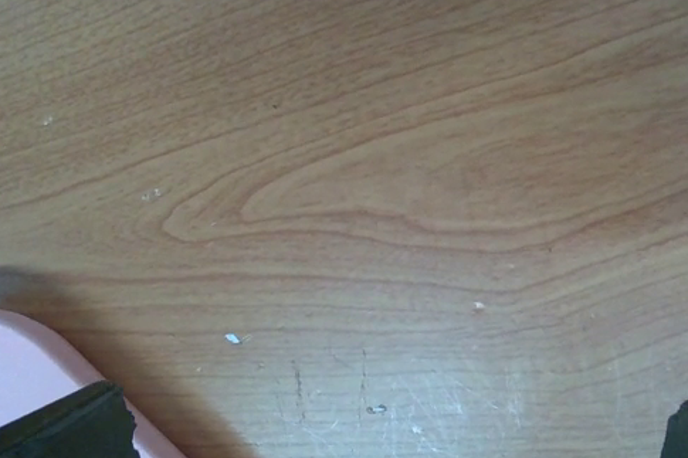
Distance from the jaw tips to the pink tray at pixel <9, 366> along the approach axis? 74 mm
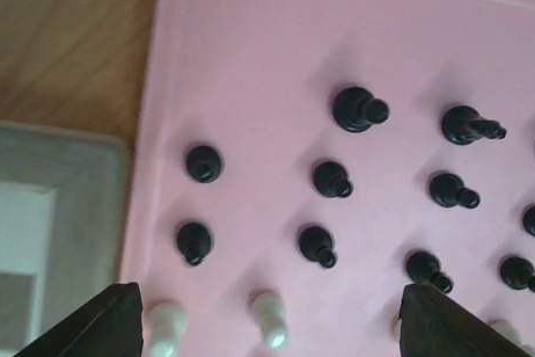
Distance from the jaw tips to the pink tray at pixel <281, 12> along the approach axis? 122 mm
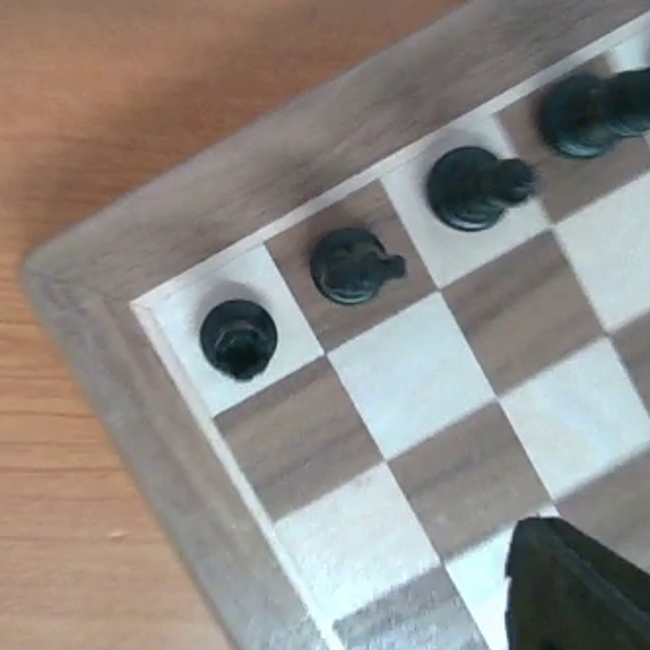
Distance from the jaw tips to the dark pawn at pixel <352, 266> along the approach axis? 74 mm
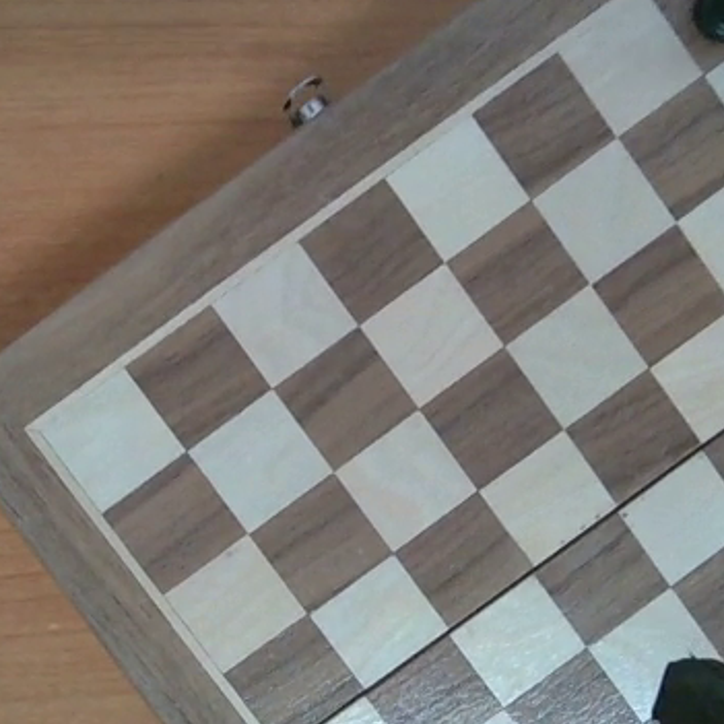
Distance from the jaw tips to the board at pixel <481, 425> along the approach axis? 140 mm
